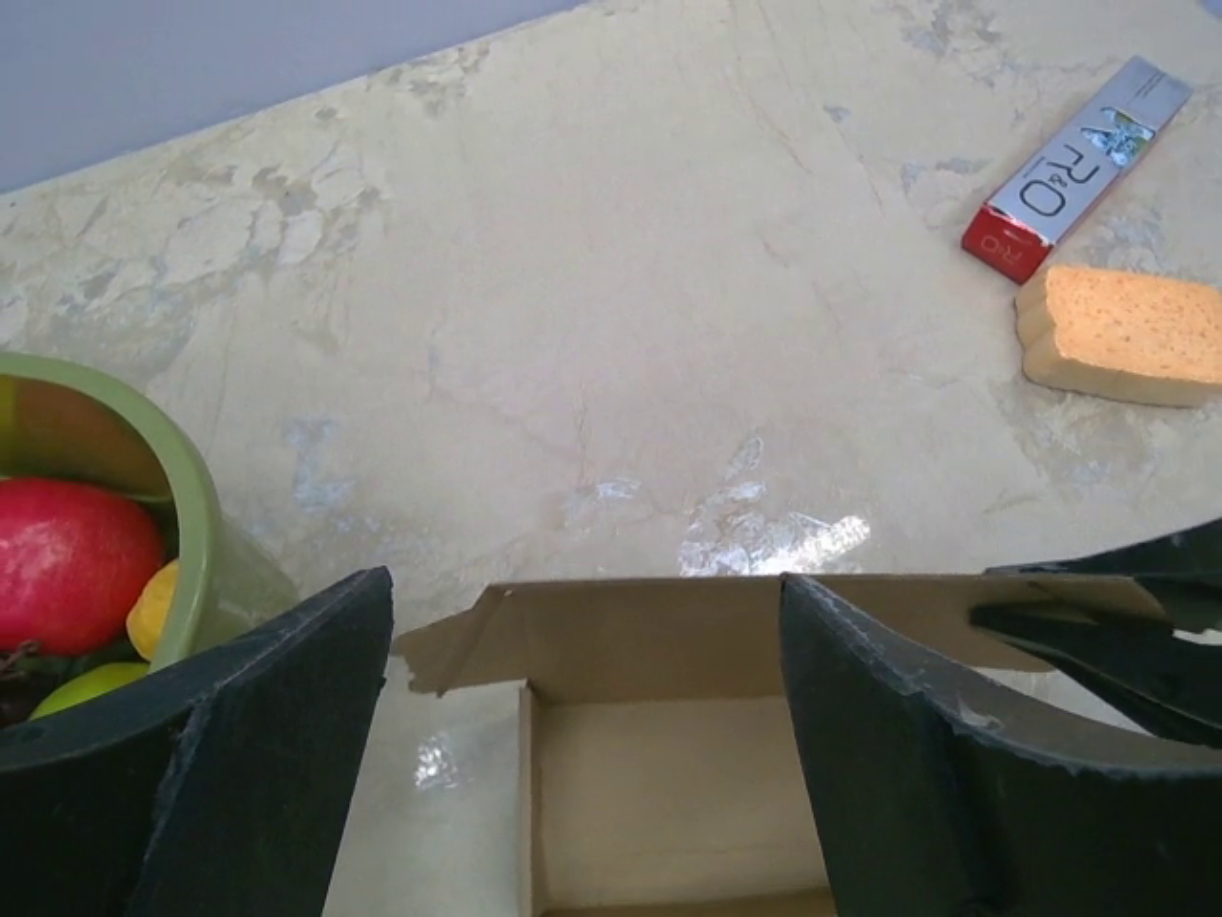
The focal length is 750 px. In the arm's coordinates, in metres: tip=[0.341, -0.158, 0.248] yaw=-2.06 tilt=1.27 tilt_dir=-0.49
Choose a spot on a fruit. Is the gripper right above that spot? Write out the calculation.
Fruit: pixel (83, 549)
Where the gripper would land: (593, 715)
Gap right in the picture ≈ -0.199 m
Gap up in the picture ≈ 0.050 m
Picture right, in the arm's axes = (cos(yaw), sin(yaw)) = (cos(-2.06), sin(-2.06)) = (-0.470, -0.883)
Picture up, in the arm's axes = (-sin(yaw), cos(yaw)) = (0.883, -0.470)
Move = gap right × picture right + gap up × picture up = -0.199 × (-0.470, -0.883) + 0.050 × (0.883, -0.470) = (0.138, 0.152) m
Target = tip + move = (0.341, -0.158) + (0.138, 0.152) = (0.479, -0.006) m
Distance to move = √(0.138² + 0.152²) = 0.205 m
Lined up (within 0.02 m)? 0.205 ≥ 0.02, so no
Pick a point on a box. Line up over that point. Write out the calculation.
Box: pixel (1016, 230)
Where the gripper would land: (593, 715)
Gap right in the picture ≈ 0.250 m
Gap up in the picture ≈ 0.271 m
Picture right, in the arm's axes = (cos(yaw), sin(yaw)) = (cos(-2.06), sin(-2.06)) = (-0.470, -0.883)
Picture up, in the arm's axes = (-sin(yaw), cos(yaw)) = (0.883, -0.470)
Move = gap right × picture right + gap up × picture up = 0.250 × (-0.470, -0.883) + 0.271 × (0.883, -0.470) = (0.122, -0.348) m
Target = tip + move = (0.341, -0.158) + (0.122, -0.348) = (0.463, -0.506) m
Distance to move = √(0.122² + (-0.348)²) = 0.369 m
Lined up before the move (within 0.02 m)? 0.369 ≥ 0.02, so no
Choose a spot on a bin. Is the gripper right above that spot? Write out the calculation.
Bin: pixel (73, 425)
Where the gripper would land: (593, 715)
Gap right in the picture ≈ -0.186 m
Gap up in the picture ≈ 0.083 m
Picture right, in the arm's axes = (cos(yaw), sin(yaw)) = (cos(-2.06), sin(-2.06)) = (-0.470, -0.883)
Picture up, in the arm's axes = (-sin(yaw), cos(yaw)) = (0.883, -0.470)
Move = gap right × picture right + gap up × picture up = -0.186 × (-0.470, -0.883) + 0.083 × (0.883, -0.470) = (0.161, 0.125) m
Target = tip + move = (0.341, -0.158) + (0.161, 0.125) = (0.502, -0.033) m
Distance to move = √(0.161² + 0.125²) = 0.204 m
Lined up (within 0.02 m)? 0.204 ≥ 0.02, so no
